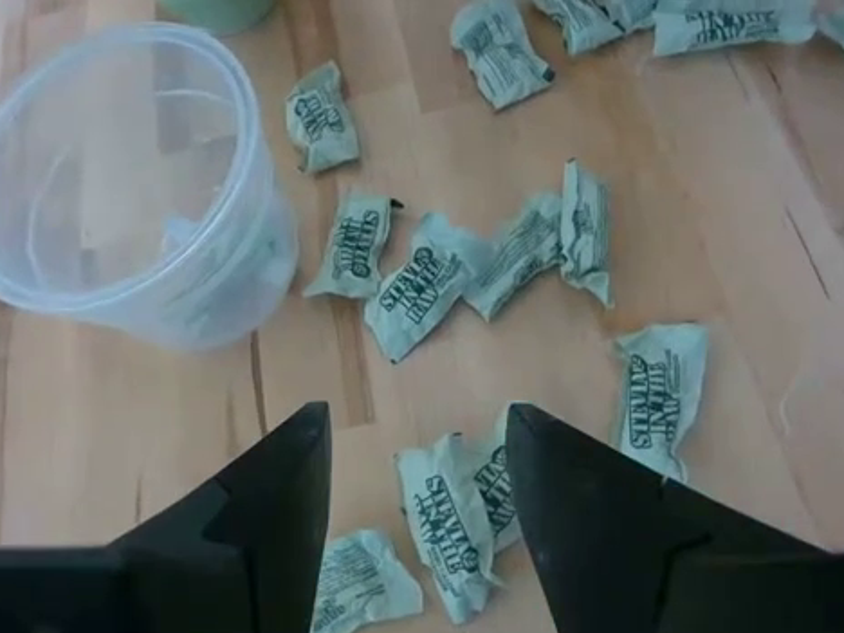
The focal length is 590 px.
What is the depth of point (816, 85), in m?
0.23
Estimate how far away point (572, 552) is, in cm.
7.9
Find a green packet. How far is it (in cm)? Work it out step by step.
Location: (320, 123)
Edge pixels: (288, 126), (349, 110)
Span in pixels = √((349 − 288)² + (126 − 110)²) = 63 px
True span ≈ 3.0 cm
Distance = focal length × true span ÷ span in pixels = 590 × 3.0 ÷ 63 = 28.1 cm
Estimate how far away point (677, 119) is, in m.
0.24
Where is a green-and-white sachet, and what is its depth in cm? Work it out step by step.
Location: (664, 348)
Edge pixels: (623, 395), (699, 404)
Span in pixels = √((699 − 623)² + (404 − 395)²) = 77 px
True span ≈ 2.5 cm
Distance = focal length × true span ÷ span in pixels = 590 × 2.5 ÷ 77 = 19.2 cm
